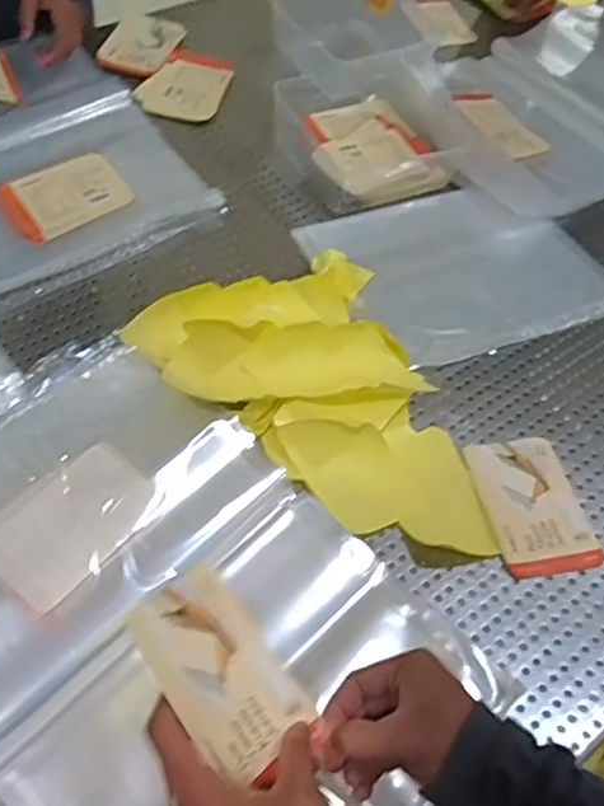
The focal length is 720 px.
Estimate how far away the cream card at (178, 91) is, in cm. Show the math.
Edges: (134, 90), (217, 111)
Real size ≈ 11.7 cm
Size in pixels = √((217 − 134)² + (111 − 90)²) = 86 px
Depth = focal length × real size / size in pixels = 720 × 11.7 / 86 = 98.0 cm
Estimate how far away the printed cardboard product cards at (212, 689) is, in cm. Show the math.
Edges: (149, 599), (275, 780)
Real size ≈ 13.1 cm
Size in pixels = √((275 − 149)² + (780 − 599)²) = 221 px
Depth = focal length × real size / size in pixels = 720 × 13.1 / 221 = 42.7 cm
